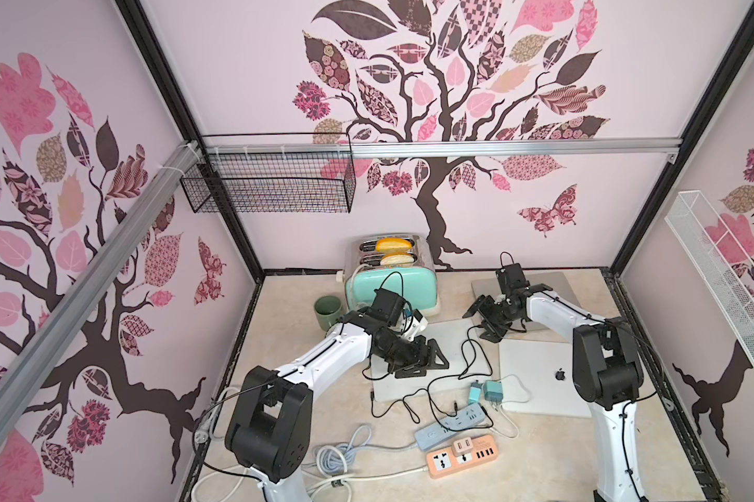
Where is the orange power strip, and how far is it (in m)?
(441, 463), 0.825 m
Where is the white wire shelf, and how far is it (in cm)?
(717, 264), 85.7 cm
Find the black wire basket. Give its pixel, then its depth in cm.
(314, 170), 95.2 cm
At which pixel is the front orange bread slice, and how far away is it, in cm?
(388, 260), 99.6 cm
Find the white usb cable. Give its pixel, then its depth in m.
(530, 397), 0.925 m
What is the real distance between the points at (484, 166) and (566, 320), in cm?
53.3
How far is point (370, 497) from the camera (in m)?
0.81
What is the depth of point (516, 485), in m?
0.82
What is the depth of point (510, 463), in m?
0.85
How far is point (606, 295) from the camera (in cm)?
117.9
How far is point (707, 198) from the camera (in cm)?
88.5
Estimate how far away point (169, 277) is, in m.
0.85
